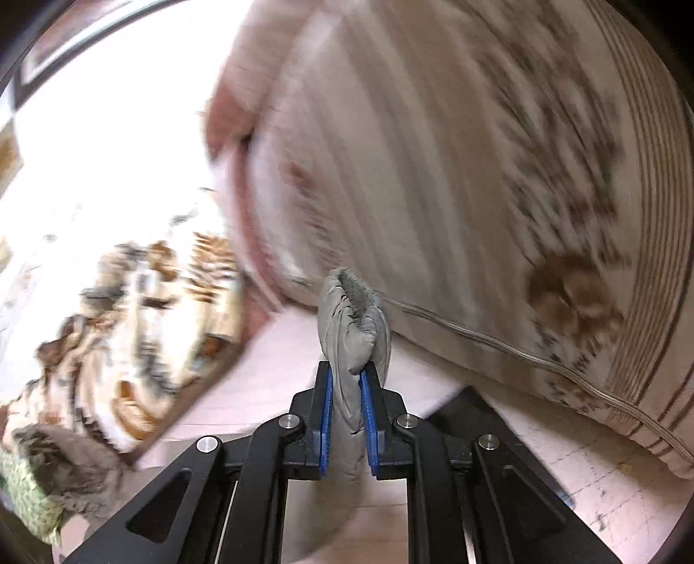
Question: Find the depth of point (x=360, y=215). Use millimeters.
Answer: 222

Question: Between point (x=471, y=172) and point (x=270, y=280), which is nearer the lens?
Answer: point (x=471, y=172)

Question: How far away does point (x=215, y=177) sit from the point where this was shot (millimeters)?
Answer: 497

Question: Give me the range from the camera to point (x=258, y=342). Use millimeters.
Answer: 499

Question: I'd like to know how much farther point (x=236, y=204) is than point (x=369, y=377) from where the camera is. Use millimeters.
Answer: 358

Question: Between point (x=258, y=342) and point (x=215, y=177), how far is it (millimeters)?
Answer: 371

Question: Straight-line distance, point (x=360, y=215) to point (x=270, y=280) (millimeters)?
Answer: 356

